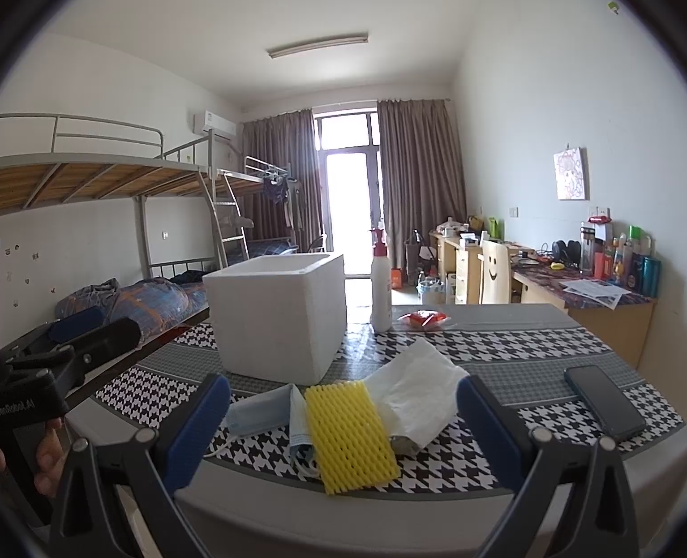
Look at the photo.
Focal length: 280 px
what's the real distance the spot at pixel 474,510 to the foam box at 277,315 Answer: 312 millimetres
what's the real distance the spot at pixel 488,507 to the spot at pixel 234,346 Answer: 379 millimetres
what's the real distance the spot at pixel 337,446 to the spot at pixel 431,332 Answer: 347 millimetres
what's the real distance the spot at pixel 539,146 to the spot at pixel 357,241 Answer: 3024 millimetres
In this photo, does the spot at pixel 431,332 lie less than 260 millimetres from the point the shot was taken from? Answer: Nope
